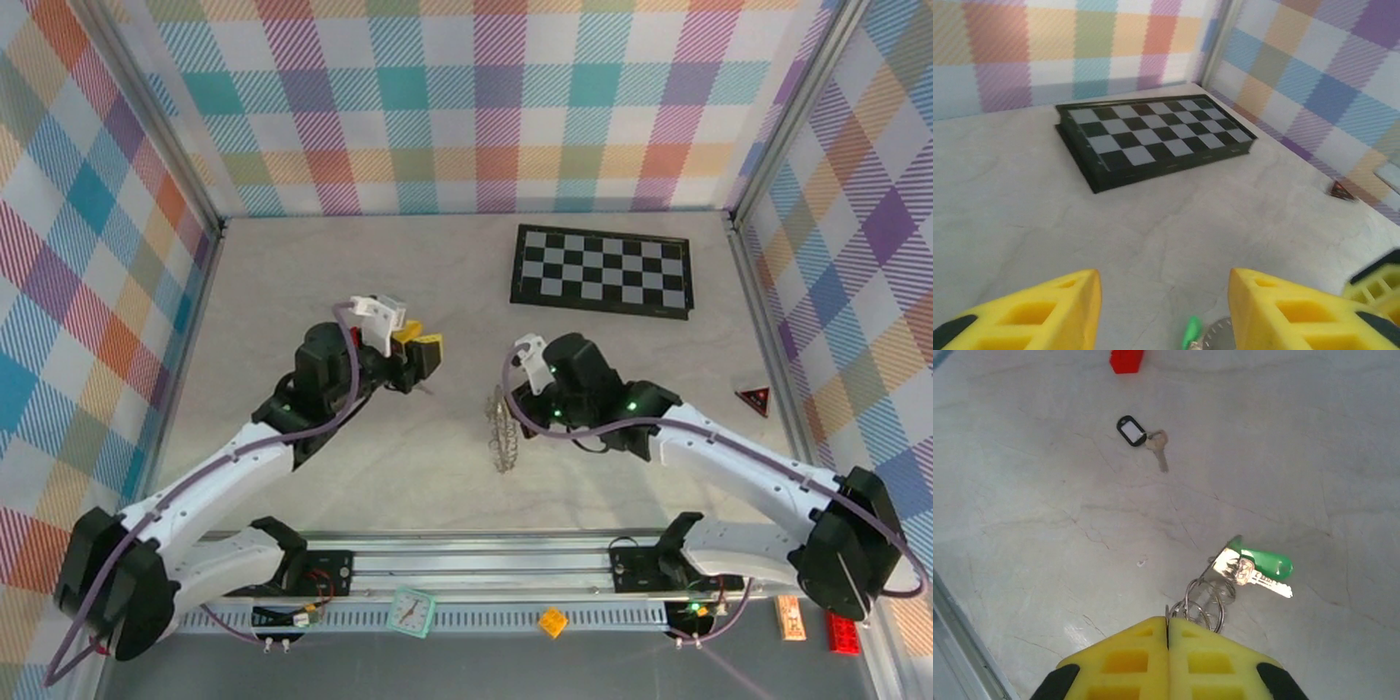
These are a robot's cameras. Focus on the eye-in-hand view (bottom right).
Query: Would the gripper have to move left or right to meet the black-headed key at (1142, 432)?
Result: Left.
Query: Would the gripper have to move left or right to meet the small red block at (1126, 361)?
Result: Left.
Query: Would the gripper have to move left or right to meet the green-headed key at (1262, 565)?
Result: Right.
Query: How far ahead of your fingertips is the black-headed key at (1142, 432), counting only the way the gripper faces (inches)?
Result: 10.0 in.
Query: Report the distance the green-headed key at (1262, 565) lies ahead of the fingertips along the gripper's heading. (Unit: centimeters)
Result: 11.8 cm.
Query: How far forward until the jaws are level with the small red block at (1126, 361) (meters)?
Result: 0.321 m.
